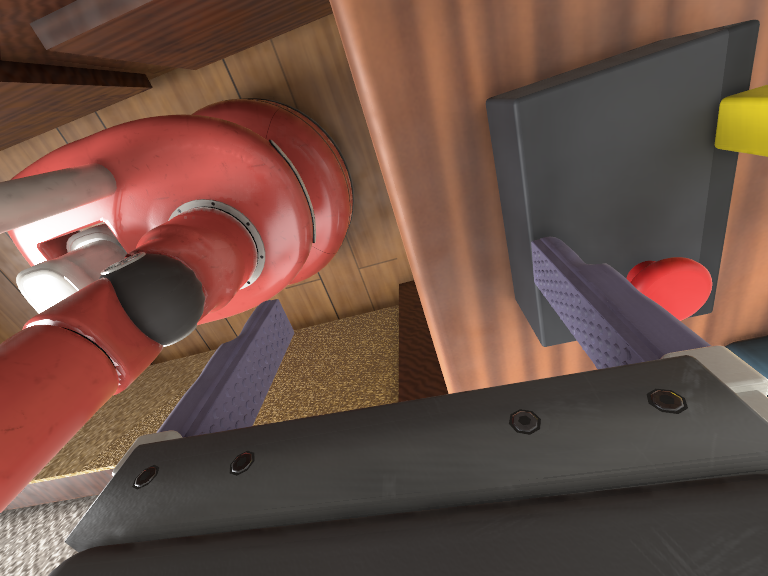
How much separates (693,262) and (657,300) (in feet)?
0.056

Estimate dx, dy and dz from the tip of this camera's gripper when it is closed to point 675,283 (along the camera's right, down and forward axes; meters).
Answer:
(0.098, -0.003, -0.027)

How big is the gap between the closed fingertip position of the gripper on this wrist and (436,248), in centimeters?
6.6

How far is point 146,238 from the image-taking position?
0.471m

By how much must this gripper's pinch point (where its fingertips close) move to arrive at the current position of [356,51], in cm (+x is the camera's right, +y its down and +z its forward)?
(-2.1, -11.3, 1.1)

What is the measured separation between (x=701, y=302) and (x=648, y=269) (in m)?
0.024

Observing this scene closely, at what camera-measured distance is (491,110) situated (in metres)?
0.161

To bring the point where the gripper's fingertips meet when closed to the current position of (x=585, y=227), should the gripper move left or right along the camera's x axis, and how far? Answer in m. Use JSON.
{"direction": "right", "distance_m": 0.078}

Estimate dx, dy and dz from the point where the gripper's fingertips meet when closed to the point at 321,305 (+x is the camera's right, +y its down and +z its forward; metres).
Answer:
(-0.223, 0.059, 1.029)

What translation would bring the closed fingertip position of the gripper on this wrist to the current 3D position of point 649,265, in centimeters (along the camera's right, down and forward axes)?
(9.1, -0.9, -2.4)

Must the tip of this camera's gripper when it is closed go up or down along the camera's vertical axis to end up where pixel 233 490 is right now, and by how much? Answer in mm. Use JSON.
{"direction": "down", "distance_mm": 33}

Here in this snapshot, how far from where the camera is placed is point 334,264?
110.4cm

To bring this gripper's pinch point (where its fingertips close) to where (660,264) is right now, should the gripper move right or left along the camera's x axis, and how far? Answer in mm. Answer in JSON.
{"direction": "right", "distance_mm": 93}

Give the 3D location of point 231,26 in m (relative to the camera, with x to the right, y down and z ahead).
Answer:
(-0.273, -0.468, 0.616)

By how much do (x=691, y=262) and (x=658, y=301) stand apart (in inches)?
0.67

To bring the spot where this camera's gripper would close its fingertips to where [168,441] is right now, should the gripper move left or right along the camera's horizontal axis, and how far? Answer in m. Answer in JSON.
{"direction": "left", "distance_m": 0.054}

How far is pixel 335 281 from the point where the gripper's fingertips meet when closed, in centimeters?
99.6

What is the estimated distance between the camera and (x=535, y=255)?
0.445 feet

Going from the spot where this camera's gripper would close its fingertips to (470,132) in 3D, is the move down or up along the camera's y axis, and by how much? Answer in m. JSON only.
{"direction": "up", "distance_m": 0.081}

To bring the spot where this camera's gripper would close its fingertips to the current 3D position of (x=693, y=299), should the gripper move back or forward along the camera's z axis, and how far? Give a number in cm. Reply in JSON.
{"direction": "back", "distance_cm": 2.5}
